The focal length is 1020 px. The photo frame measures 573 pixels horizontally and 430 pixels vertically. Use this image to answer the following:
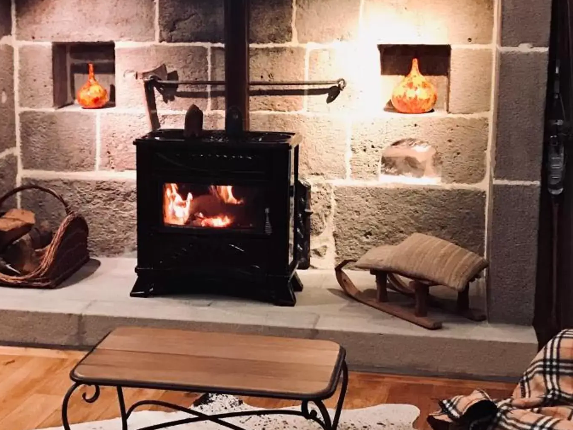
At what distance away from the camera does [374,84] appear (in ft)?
15.1

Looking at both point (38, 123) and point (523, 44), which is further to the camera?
point (38, 123)

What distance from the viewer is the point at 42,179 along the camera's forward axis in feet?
16.2

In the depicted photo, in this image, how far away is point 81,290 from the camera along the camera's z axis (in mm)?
4460

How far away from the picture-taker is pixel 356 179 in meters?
4.68

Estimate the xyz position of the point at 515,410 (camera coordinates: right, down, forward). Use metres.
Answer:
(0.47, 0.40, 2.13)

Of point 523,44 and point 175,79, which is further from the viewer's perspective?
point 175,79

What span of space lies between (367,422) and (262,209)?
3.68 ft

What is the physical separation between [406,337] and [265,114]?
1.30 metres

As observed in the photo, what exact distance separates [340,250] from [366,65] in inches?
33.6

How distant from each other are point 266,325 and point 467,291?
84 centimetres

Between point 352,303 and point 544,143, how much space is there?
3.34 ft

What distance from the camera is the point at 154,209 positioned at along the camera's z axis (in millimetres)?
4339

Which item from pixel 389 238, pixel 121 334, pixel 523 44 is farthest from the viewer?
pixel 389 238

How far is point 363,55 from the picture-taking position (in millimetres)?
4583

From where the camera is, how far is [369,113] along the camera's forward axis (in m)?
4.62

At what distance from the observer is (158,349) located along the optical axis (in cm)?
307

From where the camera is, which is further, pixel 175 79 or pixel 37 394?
pixel 175 79

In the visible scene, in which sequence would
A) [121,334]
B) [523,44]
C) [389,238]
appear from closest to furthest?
[121,334], [523,44], [389,238]

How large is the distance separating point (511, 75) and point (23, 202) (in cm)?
244

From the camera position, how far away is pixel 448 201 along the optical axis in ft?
15.0

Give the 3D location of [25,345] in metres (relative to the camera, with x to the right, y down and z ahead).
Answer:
(-1.11, 0.56, 4.30)

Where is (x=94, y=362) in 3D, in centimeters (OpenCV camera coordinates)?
(-56, 43, 295)
